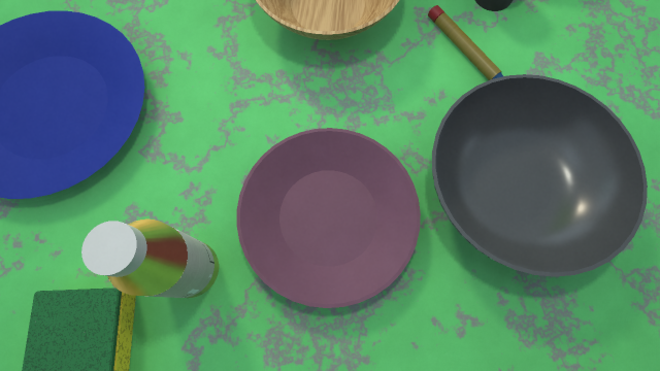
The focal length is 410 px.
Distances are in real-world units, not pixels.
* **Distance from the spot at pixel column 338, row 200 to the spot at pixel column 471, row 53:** 19.9 centimetres
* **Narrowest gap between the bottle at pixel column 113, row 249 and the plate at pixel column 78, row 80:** 9.4 centimetres
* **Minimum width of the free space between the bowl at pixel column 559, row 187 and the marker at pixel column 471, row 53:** 2.3 centimetres
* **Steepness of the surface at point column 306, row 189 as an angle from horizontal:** 0°
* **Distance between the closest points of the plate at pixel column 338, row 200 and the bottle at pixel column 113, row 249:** 2.6 centimetres
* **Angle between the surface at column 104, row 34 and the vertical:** 70°
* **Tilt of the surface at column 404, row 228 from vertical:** 57°
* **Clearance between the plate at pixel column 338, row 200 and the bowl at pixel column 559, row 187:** 1.7 centimetres
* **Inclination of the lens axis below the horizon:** 74°
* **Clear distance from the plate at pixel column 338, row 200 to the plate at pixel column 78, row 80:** 11.6 centimetres
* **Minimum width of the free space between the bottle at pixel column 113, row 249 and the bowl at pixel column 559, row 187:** 18.9 centimetres
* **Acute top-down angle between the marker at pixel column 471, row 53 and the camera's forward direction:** 36°
